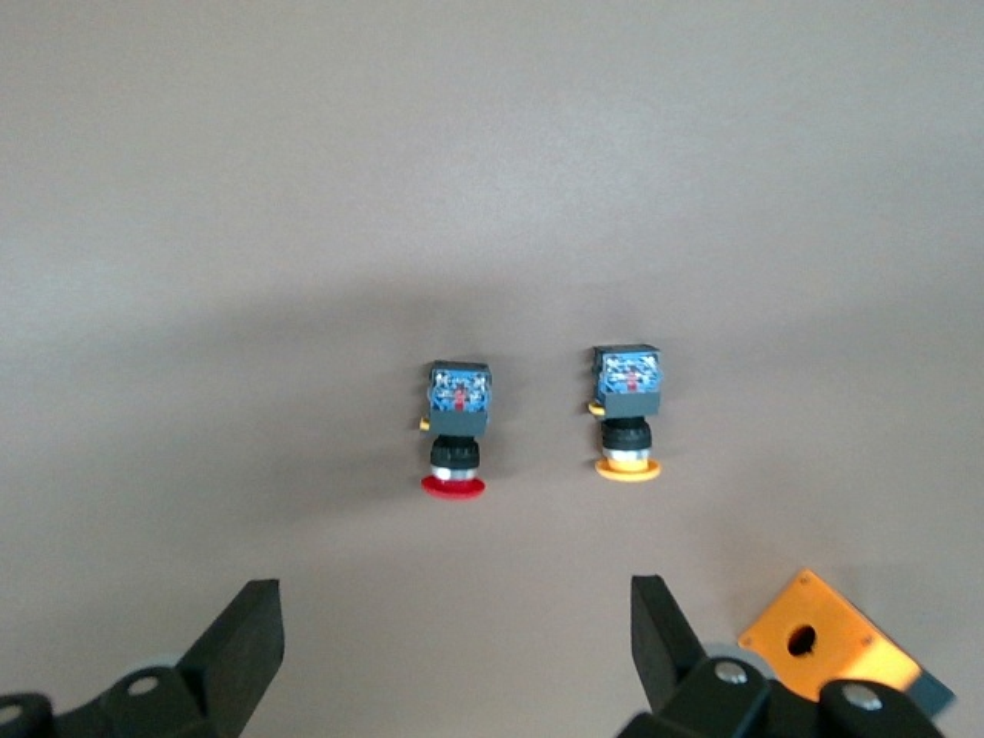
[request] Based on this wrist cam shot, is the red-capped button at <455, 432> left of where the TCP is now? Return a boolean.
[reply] True
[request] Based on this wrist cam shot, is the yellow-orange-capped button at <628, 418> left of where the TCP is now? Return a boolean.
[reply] False
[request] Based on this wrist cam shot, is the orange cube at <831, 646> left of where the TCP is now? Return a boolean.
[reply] False
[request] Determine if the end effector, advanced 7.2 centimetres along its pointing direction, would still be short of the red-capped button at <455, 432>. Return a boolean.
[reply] True
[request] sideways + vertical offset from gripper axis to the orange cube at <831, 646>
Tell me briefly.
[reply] It's 21.0 centimetres right and 12.3 centimetres down.
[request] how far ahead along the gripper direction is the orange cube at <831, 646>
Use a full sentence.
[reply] Moving straight along its axis, the tool tip reaches the level of the orange cube at <831, 646> after 16.9 centimetres.
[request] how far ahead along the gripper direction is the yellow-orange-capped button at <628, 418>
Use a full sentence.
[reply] The axial distance from the jaws to the yellow-orange-capped button at <628, 418> is 18.3 centimetres.
